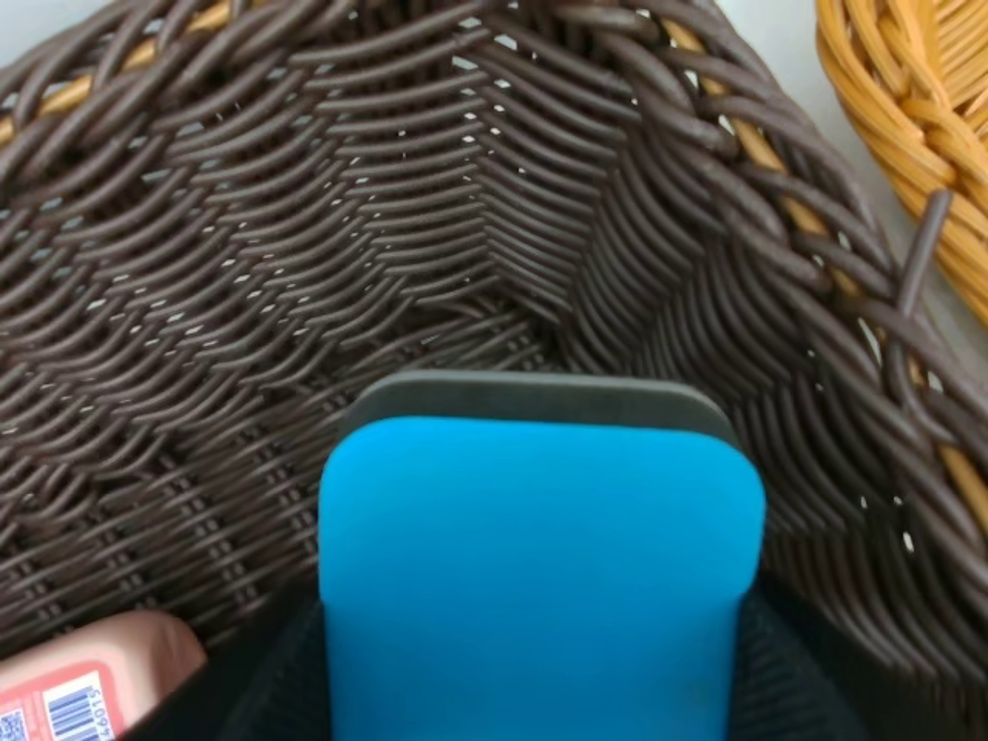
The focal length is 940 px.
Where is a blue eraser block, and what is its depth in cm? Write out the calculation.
Location: (542, 585)
Edges: (318, 555), (758, 555)
Apparent span = 758 - 318 = 440 px
True span ~ 4.4 cm
Depth = focal length * true span / apparent span = 940 * 4.4 / 440 = 9.4 cm
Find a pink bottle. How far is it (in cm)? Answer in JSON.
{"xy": [94, 678], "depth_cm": 18.4}
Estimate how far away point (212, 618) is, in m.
0.214
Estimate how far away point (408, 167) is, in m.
0.174
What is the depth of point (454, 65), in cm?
15.6
